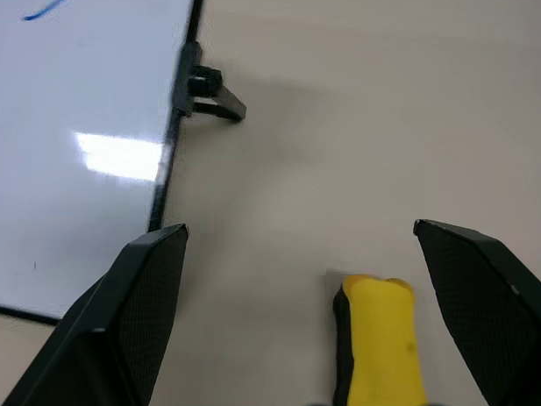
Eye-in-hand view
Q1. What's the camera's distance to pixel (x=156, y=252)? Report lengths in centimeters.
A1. 7.8 cm

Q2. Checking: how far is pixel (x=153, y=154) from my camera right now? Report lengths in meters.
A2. 0.164 m

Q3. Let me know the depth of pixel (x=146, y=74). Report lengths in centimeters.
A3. 16.5 cm

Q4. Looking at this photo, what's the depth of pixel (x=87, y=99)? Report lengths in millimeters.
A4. 164 mm

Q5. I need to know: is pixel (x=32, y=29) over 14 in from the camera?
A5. Nope

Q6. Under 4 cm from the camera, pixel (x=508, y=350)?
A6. Nope

